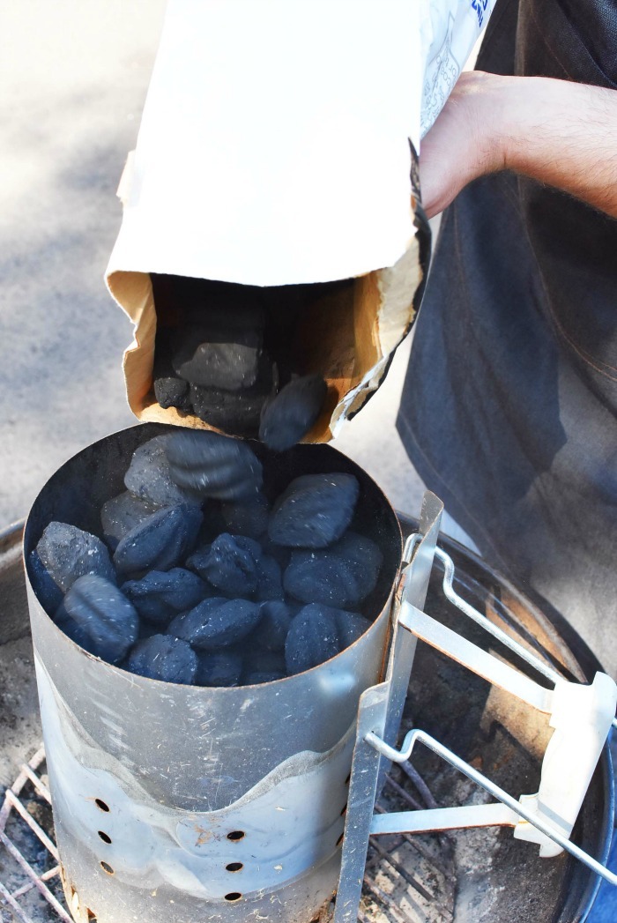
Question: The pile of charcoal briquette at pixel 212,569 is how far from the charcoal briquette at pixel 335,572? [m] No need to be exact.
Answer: About 0.06 metres.

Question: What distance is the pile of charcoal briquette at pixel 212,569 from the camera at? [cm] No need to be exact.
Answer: Maybe 66 centimetres.

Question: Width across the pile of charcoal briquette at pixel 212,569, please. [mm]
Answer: It measures about 177 millimetres.

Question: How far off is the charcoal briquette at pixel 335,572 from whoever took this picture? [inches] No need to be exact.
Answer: About 26 inches.

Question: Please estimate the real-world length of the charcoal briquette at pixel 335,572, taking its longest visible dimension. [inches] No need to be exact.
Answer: Best guess, 2 inches.

